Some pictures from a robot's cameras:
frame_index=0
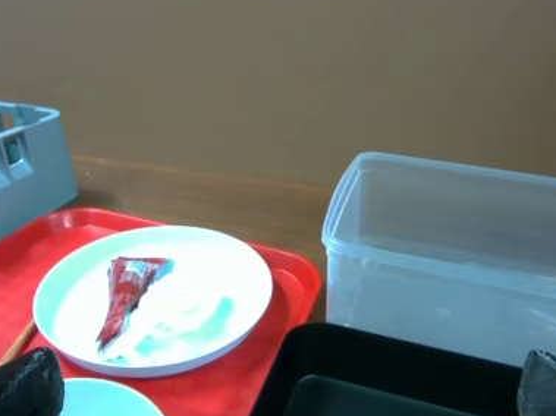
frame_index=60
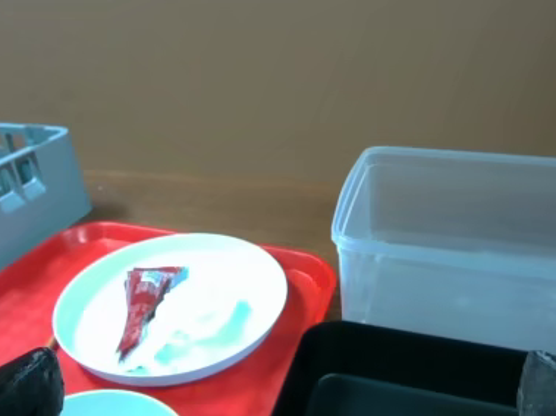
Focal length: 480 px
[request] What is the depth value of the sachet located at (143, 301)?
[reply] Roughly 0.407 m
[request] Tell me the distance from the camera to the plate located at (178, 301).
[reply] Roughly 0.407 m
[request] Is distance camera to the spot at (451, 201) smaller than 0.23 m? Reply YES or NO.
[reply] NO
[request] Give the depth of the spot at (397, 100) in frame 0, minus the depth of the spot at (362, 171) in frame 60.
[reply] 0.161 m
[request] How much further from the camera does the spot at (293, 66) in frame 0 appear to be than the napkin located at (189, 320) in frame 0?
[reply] Roughly 0.194 m
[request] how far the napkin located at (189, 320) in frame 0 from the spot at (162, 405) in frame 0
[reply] Roughly 0.078 m
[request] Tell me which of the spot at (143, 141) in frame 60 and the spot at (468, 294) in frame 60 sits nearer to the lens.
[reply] The spot at (468, 294) in frame 60
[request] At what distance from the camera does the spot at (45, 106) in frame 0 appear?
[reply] Roughly 0.683 m
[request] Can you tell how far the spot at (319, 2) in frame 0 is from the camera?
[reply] Roughly 0.533 m
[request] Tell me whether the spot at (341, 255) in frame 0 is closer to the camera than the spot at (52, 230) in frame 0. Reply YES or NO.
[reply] YES
